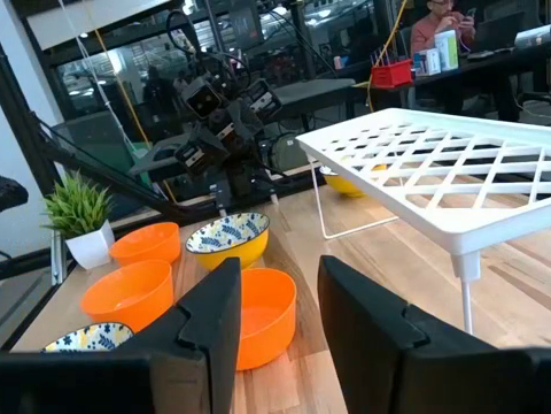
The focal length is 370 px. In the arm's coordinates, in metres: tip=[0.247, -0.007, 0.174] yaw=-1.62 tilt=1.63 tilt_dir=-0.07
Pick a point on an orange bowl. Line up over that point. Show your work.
Orange bowl: at (268, 283)
Going straight down, the gripper lands: below the image
Error right in the image ≈ -0.033 m
Error up in the image ≈ 0.273 m
Image right, in the arm's axes = (cos(yaw), sin(yaw)) = (cos(-1.62), sin(-1.62)) = (-0.049, -0.999)
Image up, in the arm's axes = (-sin(yaw), cos(yaw)) = (0.999, -0.049)
Move = error right · image right + error up · image up = -0.033 · (-0.049, -0.999) + 0.273 · (0.999, -0.049) = (0.274, 0.020) m
Target = tip + move = (0.247, -0.007) + (0.274, 0.020) = (0.521, 0.013) m
Length of the move = √(0.274² + 0.020²) = 0.275 m
Lined up before moving (within 0.02 m)? 0.275 ≥ 0.02, so no
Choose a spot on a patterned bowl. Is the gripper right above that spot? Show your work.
Patterned bowl: at (99, 337)
Going straight down, the gripper lands: below the image
Error right in the image ≈ -0.213 m
Error up in the image ≈ 0.228 m
Image right, in the arm's axes = (cos(yaw), sin(yaw)) = (cos(-1.62), sin(-1.62)) = (-0.049, -0.999)
Image up, in the arm's axes = (-sin(yaw), cos(yaw)) = (0.999, -0.049)
Move = error right · image right + error up · image up = -0.213 · (-0.049, -0.999) + 0.228 · (0.999, -0.049) = (0.238, 0.202) m
Target = tip + move = (0.247, -0.007) + (0.238, 0.202) = (0.485, 0.195) m
Length of the move = √(0.238² + 0.202²) = 0.312 m
Lined up (within 0.02 m)? 0.312 ≥ 0.02, so no
